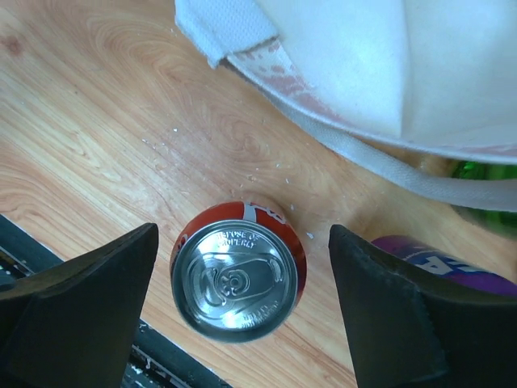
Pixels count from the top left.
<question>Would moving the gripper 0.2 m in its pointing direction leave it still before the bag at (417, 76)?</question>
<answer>no</answer>
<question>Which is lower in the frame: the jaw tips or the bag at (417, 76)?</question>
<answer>In the frame, the jaw tips appear lower than the bag at (417, 76).</answer>
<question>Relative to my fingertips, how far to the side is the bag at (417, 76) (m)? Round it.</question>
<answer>0.11 m to the right to line up with the bag at (417, 76).</answer>
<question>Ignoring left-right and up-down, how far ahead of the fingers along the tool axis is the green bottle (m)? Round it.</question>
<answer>It's 0.03 m.</answer>
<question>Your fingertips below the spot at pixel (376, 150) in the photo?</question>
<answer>Yes.</answer>
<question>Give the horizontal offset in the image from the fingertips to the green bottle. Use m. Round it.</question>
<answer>Something like 0.16 m to the right.</answer>
